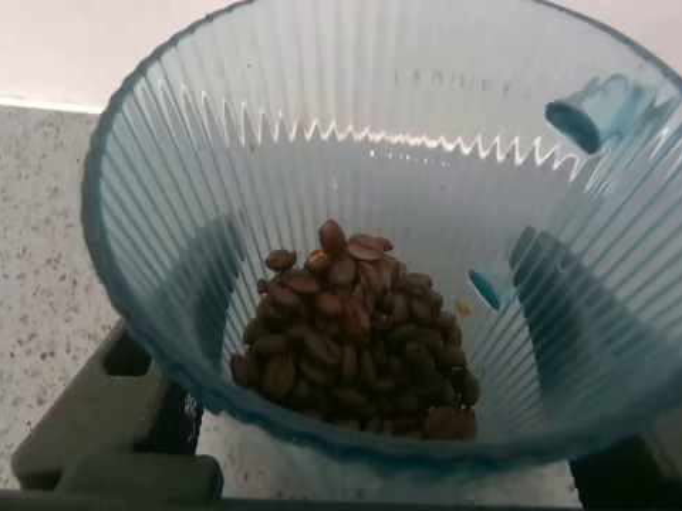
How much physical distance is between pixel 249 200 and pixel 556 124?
82 mm

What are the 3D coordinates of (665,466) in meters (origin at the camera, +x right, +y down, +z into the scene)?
(0.048, 0.032, 0.068)

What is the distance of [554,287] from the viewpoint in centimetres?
12.0

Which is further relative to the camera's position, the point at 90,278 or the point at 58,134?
the point at 58,134

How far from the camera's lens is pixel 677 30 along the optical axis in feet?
0.642

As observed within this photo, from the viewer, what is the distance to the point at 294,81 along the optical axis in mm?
122

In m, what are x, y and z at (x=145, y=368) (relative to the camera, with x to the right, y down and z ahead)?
(-0.035, 0.020, 0.081)

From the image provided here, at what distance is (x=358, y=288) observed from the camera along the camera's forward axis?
116 mm

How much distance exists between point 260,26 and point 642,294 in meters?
0.104

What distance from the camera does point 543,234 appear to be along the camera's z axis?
0.126m

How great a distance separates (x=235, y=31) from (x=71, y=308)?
13.7 cm

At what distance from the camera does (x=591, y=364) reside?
99 millimetres

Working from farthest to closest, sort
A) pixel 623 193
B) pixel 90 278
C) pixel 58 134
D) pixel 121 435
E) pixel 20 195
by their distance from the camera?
pixel 58 134 > pixel 20 195 > pixel 90 278 > pixel 623 193 > pixel 121 435

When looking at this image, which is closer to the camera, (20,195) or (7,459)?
(7,459)

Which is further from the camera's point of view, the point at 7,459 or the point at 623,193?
the point at 7,459

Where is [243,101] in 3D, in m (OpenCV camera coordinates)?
(-0.025, -0.039, 0.116)

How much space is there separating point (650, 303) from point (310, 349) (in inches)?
2.78

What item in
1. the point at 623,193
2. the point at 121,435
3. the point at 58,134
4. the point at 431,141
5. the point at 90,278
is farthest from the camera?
the point at 58,134

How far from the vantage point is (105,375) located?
0.252ft

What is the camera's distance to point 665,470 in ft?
0.224

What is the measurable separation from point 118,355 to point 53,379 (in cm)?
11.1

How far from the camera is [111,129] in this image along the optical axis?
8.5 cm

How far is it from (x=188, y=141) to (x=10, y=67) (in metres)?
0.227
